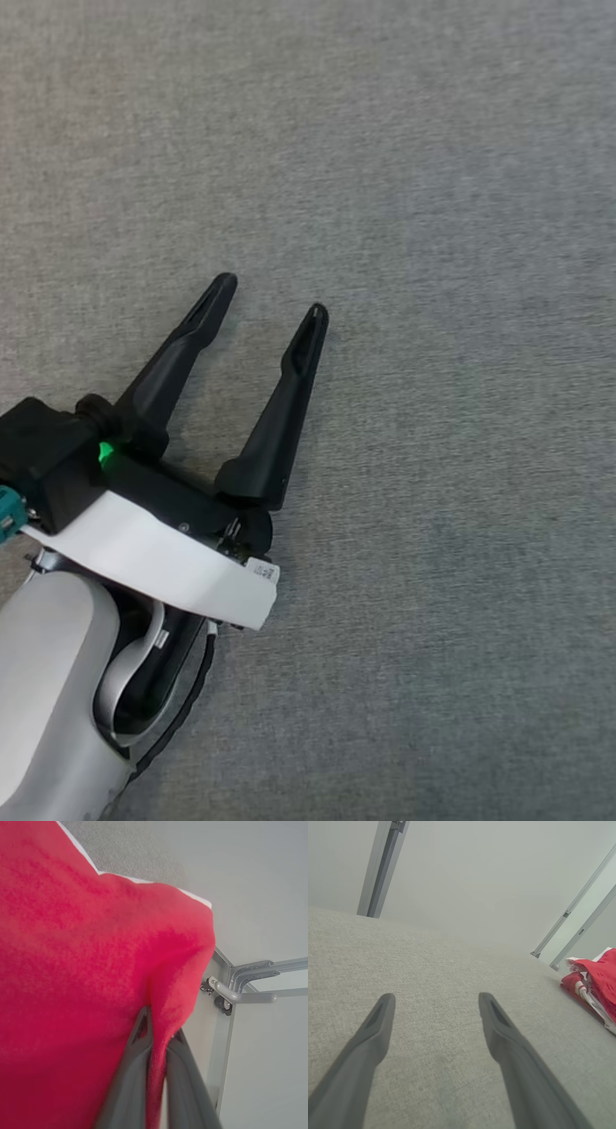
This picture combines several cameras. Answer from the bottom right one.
If I'm looking through this camera, how far away is the spot at pixel (438,898) in inches?

around 25.0 inches

Which is the more faraway one, the spot at pixel (506,970) or the spot at pixel (558,942)?

the spot at pixel (558,942)

ok so the spot at pixel (362,888) and the spot at pixel (590,954), which one is further away from the camera in this shot

the spot at pixel (590,954)

From the camera's point of view, is the spot at pixel (404,977) or the spot at pixel (357,924) farther away?

the spot at pixel (357,924)

